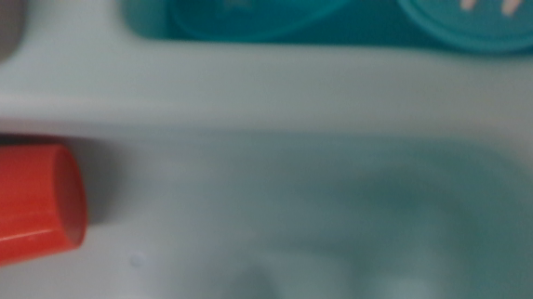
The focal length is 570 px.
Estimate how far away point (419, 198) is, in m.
0.171
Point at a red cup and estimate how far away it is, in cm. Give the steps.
Position in the image: (13, 201)
Opposite edges: (8, 147), (13, 262)
Size in pixels = √((13 − 8)² + (262 − 147)²) = 115 px
Real size ≈ 3.2 cm
Distance from the camera = focal length × real size / size in pixels = 570 × 3.2 / 115 = 15.9 cm
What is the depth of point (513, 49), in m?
0.103
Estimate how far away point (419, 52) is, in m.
0.109
